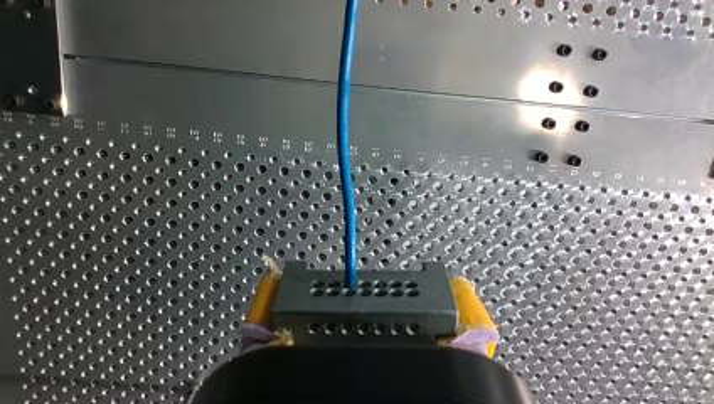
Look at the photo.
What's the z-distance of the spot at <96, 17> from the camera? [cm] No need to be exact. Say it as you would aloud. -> forty-one centimetres
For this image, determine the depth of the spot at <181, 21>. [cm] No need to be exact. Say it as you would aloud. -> forty-one centimetres
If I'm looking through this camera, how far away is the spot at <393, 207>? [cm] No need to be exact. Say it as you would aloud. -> forty-seven centimetres
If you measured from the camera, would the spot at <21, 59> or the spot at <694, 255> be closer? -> the spot at <21, 59>
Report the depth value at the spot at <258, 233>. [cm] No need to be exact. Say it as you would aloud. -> forty-eight centimetres
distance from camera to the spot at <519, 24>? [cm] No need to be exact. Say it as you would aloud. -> forty-two centimetres
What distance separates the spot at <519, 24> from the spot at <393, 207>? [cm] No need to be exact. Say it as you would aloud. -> nineteen centimetres
